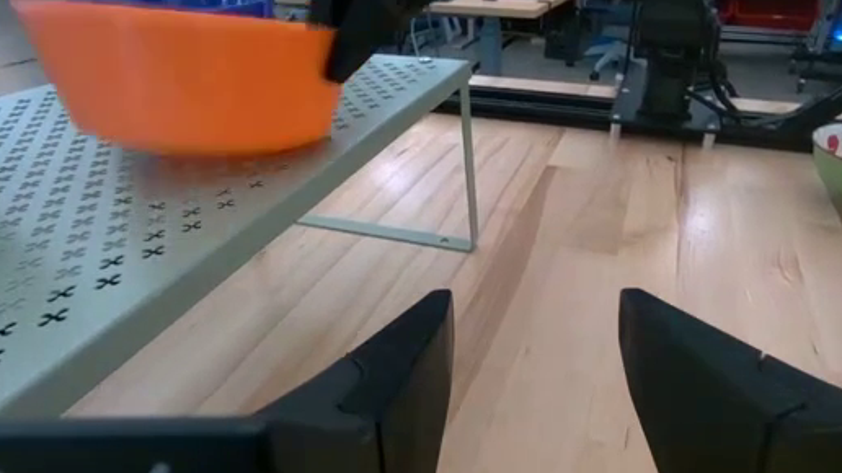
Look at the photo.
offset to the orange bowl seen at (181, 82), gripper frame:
left: 111 mm, then up: 41 mm, then forward: 80 mm
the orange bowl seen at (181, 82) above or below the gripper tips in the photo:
above
